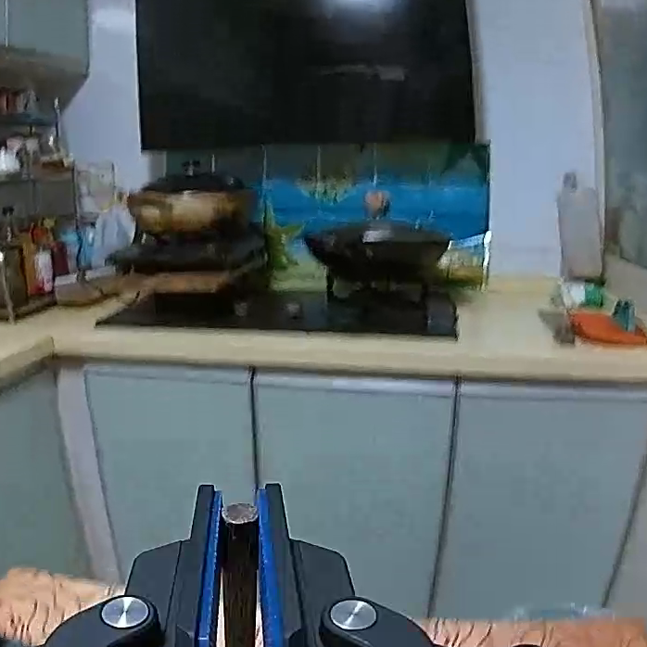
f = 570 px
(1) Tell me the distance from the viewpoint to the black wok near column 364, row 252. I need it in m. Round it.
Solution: Close to 1.04 metres.
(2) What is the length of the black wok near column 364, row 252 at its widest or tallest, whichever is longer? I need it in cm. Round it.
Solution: Roughly 27 centimetres.
